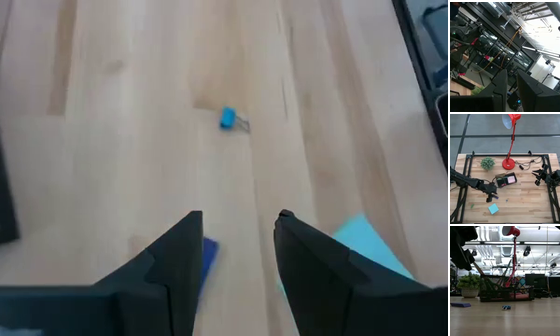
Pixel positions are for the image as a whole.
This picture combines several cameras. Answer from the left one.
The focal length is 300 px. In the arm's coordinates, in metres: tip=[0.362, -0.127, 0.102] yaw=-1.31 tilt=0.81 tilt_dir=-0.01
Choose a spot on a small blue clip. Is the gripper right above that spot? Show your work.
Small blue clip: at (229, 118)
Where the gripper would land: (186, 260)
Gap right in the picture ≈ 0.026 m
Gap up in the picture ≈ 0.107 m
Picture right, in the arm's axes = (cos(yaw), sin(yaw)) = (cos(-1.31), sin(-1.31)) = (0.258, -0.966)
Picture up, in the arm's axes = (-sin(yaw), cos(yaw)) = (0.966, 0.258)
Move = gap right × picture right + gap up × picture up = 0.026 × (0.258, -0.966) + 0.107 × (0.966, 0.258) = (0.110, 0.002) m
New position = tip + move = (0.362, -0.127) + (0.110, 0.002) = (0.472, -0.125) m
Distance to move = √(0.110² + 0.002²) = 0.110 m
Lined up (within 0.02 m)? 0.110 ≥ 0.02, so no
